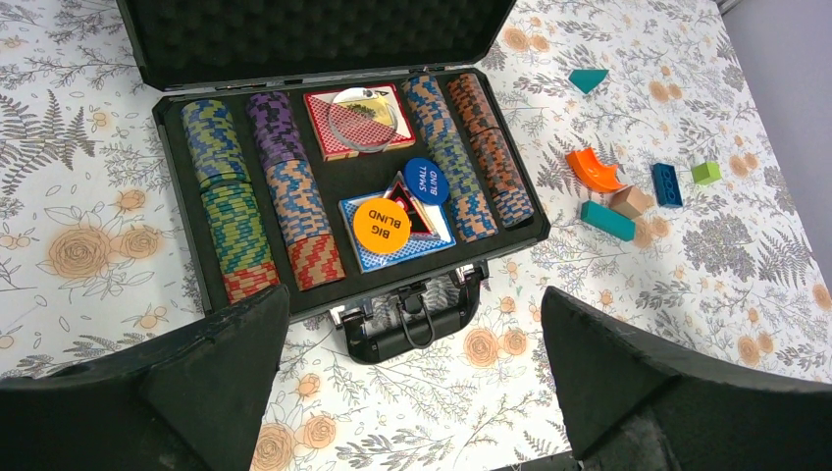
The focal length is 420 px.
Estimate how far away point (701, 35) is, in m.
0.763
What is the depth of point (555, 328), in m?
0.130
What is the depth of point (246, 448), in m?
0.113
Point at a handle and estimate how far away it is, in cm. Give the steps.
Pixel: (374, 348)
Endpoints: (347, 349), (479, 296)
Apparent span = √((479 − 347)² + (349 − 296)²) = 142 px
Physical span ≈ 13.6 cm
Depth = focal length × physical span / apparent span = 420 × 13.6 / 142 = 40.2 cm
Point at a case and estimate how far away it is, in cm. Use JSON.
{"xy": [246, 48], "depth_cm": 35.9}
